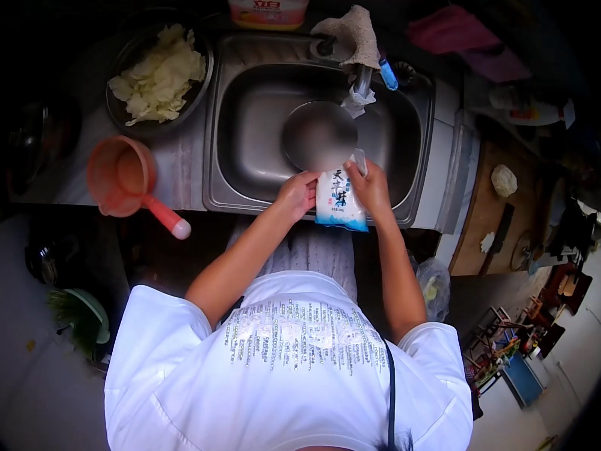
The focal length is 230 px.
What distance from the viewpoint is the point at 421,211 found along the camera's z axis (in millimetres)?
560

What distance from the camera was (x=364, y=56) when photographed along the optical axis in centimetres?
19.1

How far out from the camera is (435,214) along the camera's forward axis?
1.913 feet

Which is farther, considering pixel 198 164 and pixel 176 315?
pixel 198 164

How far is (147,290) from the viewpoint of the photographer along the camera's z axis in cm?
26.1

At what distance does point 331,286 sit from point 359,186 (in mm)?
195

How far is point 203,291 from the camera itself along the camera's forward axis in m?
0.324

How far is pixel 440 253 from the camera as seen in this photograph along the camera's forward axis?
612 millimetres

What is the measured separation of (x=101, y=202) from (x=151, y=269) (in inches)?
42.36

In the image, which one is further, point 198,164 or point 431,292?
point 431,292

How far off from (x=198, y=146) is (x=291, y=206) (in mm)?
252

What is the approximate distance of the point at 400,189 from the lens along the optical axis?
56.3 cm

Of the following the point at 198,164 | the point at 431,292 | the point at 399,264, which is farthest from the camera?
the point at 431,292

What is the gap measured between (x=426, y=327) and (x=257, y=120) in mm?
584

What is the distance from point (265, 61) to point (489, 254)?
2.936 feet

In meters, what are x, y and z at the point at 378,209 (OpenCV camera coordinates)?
(0.132, -0.027, 0.377)

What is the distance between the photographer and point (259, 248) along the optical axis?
37.3 cm

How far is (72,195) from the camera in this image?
1.393 ft

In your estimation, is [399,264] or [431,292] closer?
[399,264]

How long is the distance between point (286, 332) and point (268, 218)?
0.193 meters

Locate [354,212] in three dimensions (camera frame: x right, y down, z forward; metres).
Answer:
(0.098, -0.023, 0.413)

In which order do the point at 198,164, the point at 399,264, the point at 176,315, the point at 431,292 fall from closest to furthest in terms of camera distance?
the point at 176,315 → the point at 399,264 → the point at 198,164 → the point at 431,292

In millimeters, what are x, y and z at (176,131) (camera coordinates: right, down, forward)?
(-266, -207, 422)
